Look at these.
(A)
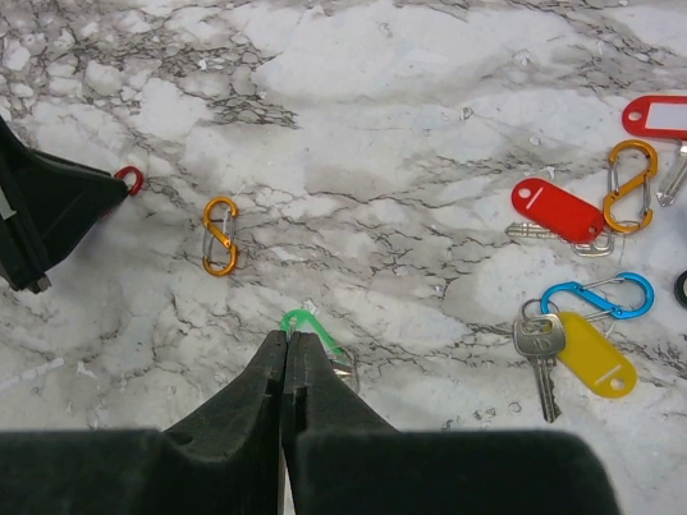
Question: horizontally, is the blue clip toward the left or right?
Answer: right

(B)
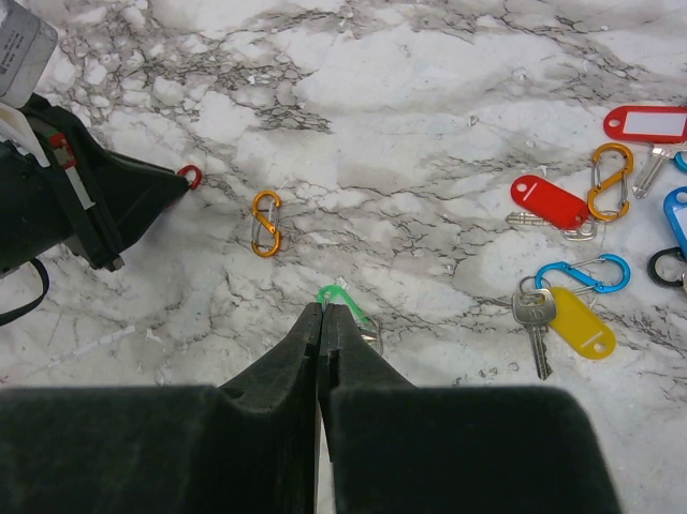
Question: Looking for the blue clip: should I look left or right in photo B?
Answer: right

